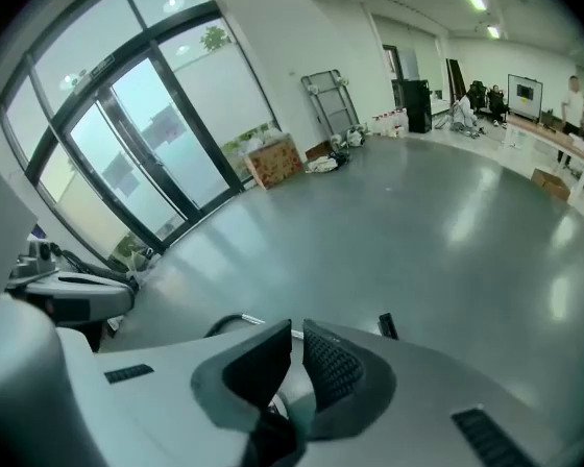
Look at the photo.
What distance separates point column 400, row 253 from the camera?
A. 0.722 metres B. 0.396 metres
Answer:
A
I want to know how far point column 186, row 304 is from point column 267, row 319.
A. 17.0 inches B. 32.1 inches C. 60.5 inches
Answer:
B
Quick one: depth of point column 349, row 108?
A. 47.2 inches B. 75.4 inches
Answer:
B
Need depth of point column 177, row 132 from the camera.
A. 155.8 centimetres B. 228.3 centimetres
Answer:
A
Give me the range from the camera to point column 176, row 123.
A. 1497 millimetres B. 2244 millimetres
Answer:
A
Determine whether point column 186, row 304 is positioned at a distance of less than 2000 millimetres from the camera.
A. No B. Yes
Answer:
B
